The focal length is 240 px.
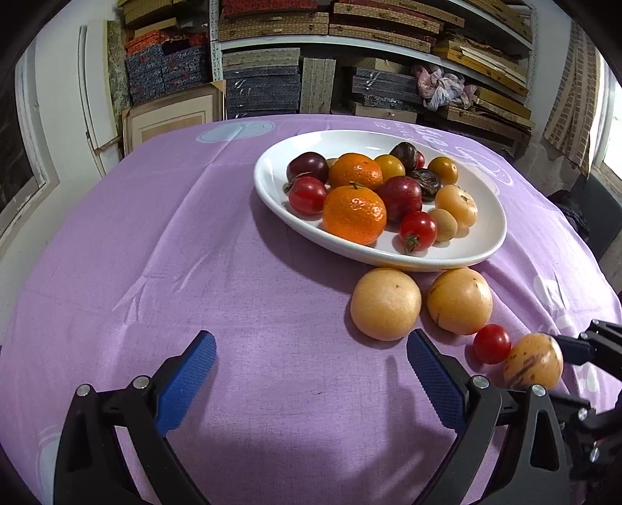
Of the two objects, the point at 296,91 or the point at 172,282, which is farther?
the point at 296,91

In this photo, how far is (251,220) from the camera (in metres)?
0.21

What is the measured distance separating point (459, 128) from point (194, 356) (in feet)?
4.97

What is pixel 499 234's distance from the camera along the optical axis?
15.7 cm

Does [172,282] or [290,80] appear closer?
[172,282]

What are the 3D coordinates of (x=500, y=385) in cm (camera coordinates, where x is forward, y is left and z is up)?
(10.8, -12.7, -8.1)

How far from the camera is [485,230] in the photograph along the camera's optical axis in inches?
7.13

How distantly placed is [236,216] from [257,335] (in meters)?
0.12

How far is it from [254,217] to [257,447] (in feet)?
0.61

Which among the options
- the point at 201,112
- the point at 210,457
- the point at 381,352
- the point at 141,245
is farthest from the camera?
the point at 201,112

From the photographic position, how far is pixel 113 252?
18.3cm

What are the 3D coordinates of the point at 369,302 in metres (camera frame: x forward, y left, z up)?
(0.128, -0.031, -0.021)

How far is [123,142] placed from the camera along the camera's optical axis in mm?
916

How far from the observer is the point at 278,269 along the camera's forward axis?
174 millimetres

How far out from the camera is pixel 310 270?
6.84 inches

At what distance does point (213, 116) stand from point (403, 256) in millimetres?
1235

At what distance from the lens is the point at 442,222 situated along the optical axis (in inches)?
6.76
